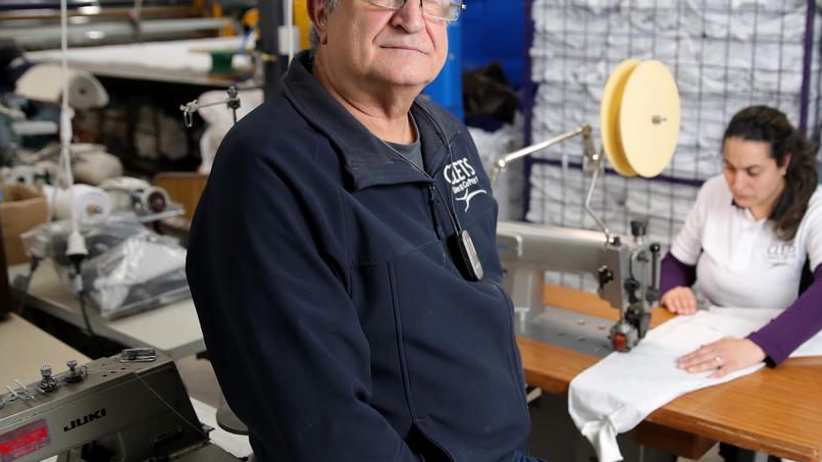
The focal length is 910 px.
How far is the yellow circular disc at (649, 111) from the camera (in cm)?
210.7
